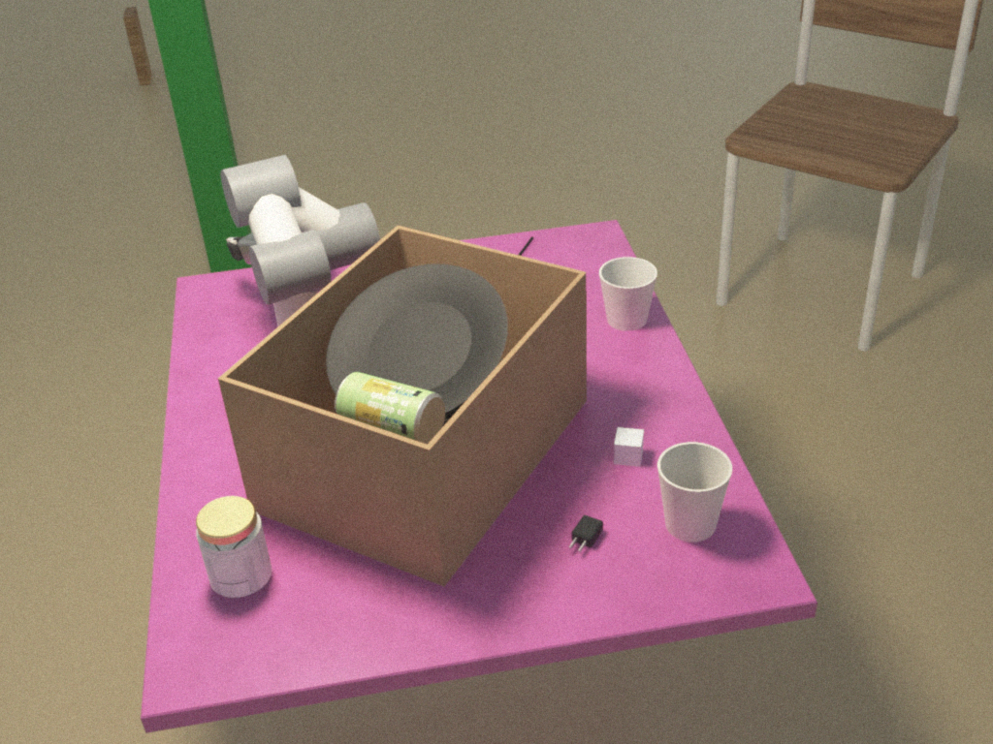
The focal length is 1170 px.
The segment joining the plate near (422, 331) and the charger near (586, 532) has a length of 1 ft.
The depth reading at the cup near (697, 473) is 5 ft.
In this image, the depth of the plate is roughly 5 ft.
